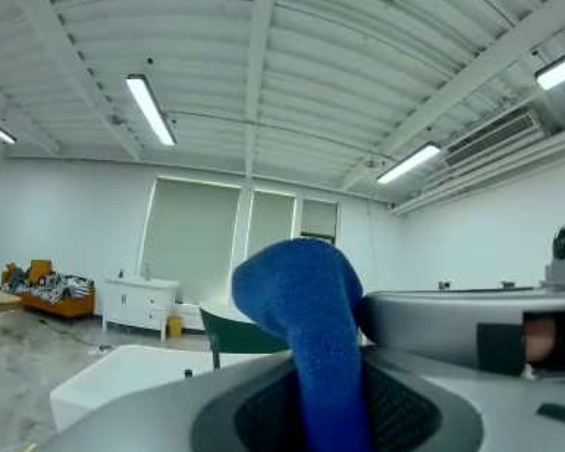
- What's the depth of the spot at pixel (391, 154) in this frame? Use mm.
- 2709 millimeters
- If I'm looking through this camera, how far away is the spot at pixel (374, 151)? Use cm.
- 288.7 centimeters
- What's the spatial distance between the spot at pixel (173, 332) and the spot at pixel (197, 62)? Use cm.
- 345.0 centimeters
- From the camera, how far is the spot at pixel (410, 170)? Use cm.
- 325.2 centimeters
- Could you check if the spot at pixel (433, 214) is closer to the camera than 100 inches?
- no
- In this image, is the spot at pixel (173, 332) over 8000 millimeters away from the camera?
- no
